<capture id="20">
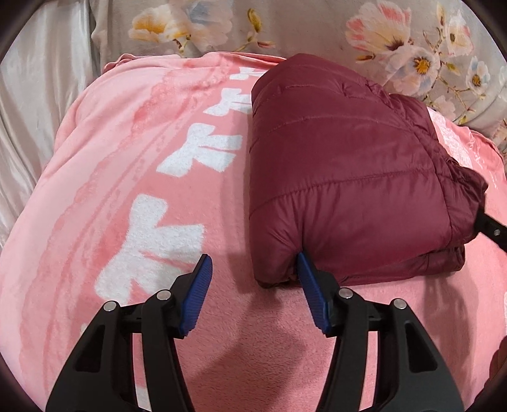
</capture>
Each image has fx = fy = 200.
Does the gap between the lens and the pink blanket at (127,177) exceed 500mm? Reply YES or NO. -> NO
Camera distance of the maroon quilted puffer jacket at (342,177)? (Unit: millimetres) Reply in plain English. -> The maroon quilted puffer jacket at (342,177) sits about 111mm away.
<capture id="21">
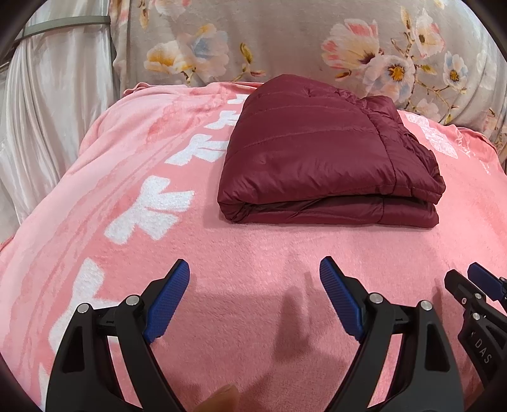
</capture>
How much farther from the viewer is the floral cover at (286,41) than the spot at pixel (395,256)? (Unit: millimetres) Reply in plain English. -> That's about 252mm.
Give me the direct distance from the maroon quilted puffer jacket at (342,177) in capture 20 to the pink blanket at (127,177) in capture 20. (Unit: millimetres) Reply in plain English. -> About 238mm apart.
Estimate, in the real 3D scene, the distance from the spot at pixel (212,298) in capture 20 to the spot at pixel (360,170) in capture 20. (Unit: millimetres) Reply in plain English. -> My estimate is 135mm.
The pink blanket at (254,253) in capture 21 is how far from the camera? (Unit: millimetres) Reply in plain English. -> I'd say 158mm.
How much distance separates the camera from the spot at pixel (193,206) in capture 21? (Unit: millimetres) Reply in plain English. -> 206mm, roughly.
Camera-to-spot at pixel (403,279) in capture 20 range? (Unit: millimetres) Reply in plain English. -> The camera is 125mm from the spot at pixel (403,279) in capture 20.
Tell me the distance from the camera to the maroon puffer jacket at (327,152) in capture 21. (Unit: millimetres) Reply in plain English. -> Looks like 151mm.
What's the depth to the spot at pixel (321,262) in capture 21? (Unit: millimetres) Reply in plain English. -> Close to 114mm.
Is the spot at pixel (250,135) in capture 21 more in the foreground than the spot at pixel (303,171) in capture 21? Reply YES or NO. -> NO
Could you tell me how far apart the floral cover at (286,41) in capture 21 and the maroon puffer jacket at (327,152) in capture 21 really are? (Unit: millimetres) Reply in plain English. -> Looks like 473mm.
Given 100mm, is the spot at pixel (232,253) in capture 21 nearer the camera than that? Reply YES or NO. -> NO
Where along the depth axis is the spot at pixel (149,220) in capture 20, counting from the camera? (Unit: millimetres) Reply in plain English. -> It's roughly 168mm from the lens.
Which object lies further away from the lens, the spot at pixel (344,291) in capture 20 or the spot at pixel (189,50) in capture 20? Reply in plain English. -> It's the spot at pixel (189,50) in capture 20.
